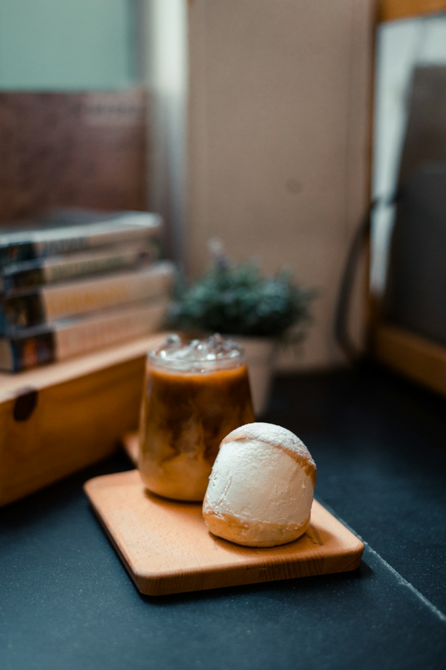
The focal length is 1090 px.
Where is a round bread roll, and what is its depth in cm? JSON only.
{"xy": [260, 487], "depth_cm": 69.2}
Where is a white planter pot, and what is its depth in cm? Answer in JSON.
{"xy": [259, 367], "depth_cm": 97.7}
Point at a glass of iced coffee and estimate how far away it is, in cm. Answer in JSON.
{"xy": [190, 412], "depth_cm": 76.0}
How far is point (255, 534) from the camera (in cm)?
69.8
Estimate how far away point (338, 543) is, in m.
0.71
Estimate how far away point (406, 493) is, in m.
0.83
